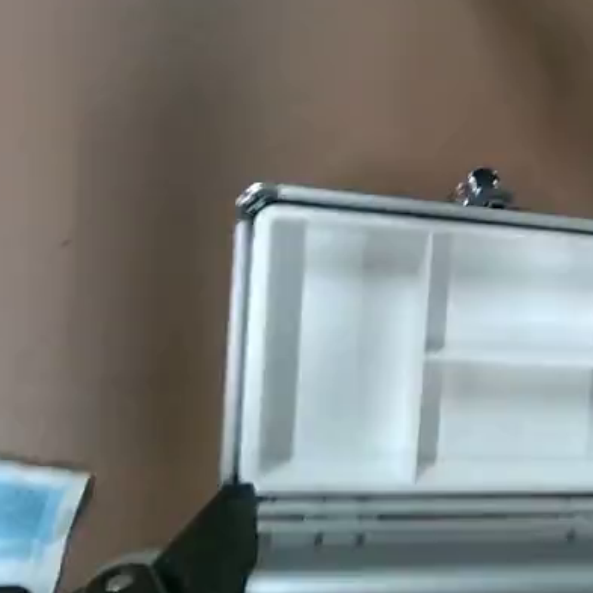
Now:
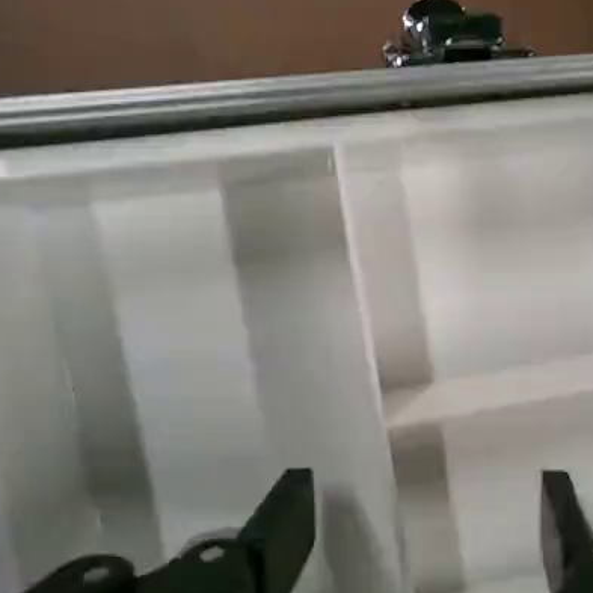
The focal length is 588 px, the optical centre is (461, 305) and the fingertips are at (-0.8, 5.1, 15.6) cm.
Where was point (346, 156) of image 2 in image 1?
[433, 238]
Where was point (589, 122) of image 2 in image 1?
[552, 243]
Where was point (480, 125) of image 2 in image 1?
[498, 235]
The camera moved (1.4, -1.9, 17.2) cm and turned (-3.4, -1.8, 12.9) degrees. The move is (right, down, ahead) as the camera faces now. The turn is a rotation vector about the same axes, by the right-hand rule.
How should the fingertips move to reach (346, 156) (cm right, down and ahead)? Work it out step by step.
Match in image 1: (433, 238)
Lens distortion: small
Corrected for the turn = (433, 238) rotated by (3.4, 1.8, -12.9) degrees = (433, 209)
Disparity in x = 433 − 346 = 87 px
Pixels from centre = 433 − 461 = -28 px
Depth = (focal length × move right − pixels from centre × move ahead) ÷ disparity = (588 × 1.4 − (-28) × 17.2) ÷ 87 = (823.2 − (-481.6)) ÷ 87 = 1304.8 ÷ 87 = 15.0 cm
Right of the camera = (x − centre x) × depth ÷ focal length = (346 − 461) × 15.0 ÷ 588 = -2.9 cm
Down from the camera = (y − centre y) × depth ÷ focal length = (156 − 305) × 15.0 ÷ 588 = -3.8 cm
Offset = (right, down, depth) − fingertips = (-2.9, -3.8, 15.0) − (-0.8, 5.1, 15.6) = (-2.1, -8.9, -0.6) cm
Would closing now pinch that exact spot? no
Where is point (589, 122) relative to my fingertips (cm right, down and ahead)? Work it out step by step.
Match in image 1: (552, 243)
Lens distortion: small
Corrected for the turn = (552, 243) rotated by (3.4, 1.8, -12.9) degrees = (551, 186)
Disparity in y = 186 − 122 = 64 px
Pixels from centre = 186 − 305 = -119 px
Depth = (focal length × move down − pixels from centre × move ahead) ÷ disparity = (588 × (-1.9) − (-119) × 17.2) ÷ 64 = (-1117.2 − (-2046.8)) ÷ 64 = 929.6 ÷ 64 = 14.5 cm
Right of the camera = (x − centre x) × depth ÷ focal length = (589 − 461) × 14.5 ÷ 588 = 3.2 cm
Down from the camera = (y − centre y) × depth ÷ focal length = (122 − 305) × 14.5 ÷ 588 = -4.5 cm
Offset = (right, down, depth) − fingertips = (3.2, -4.5, 14.5) − (-0.8, 5.1, 15.6) = (4.0, -9.6, -1.1) cm
Would closing now pinch that exact spot? no
